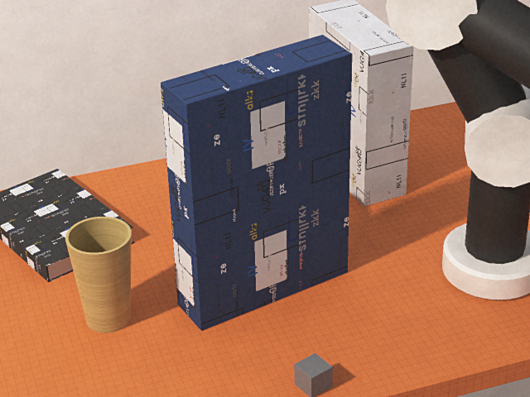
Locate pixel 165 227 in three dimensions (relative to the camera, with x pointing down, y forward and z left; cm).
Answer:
(3.6, 144.2, 12.1)

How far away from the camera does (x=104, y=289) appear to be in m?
1.239

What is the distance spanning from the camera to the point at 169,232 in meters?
1.433

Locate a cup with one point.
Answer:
[102, 270]

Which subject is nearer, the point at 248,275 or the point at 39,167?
the point at 248,275

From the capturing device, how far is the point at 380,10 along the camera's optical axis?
1.743m

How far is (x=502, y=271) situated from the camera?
4.256 ft

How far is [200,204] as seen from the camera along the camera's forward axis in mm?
1192

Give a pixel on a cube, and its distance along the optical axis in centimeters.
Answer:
(313,375), 117.5 centimeters

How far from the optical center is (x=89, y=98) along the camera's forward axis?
1661mm

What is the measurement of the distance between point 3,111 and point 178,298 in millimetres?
473

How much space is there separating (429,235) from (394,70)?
20.1 cm

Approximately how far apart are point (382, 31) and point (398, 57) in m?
0.051

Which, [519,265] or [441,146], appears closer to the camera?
[519,265]

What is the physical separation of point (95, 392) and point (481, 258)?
1.458 feet

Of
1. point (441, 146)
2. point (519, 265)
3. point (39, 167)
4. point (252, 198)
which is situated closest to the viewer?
point (252, 198)

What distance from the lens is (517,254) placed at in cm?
131.0

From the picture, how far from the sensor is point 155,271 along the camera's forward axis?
136.9 cm

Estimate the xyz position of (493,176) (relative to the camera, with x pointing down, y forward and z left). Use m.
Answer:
(-0.023, 1.232, -0.237)
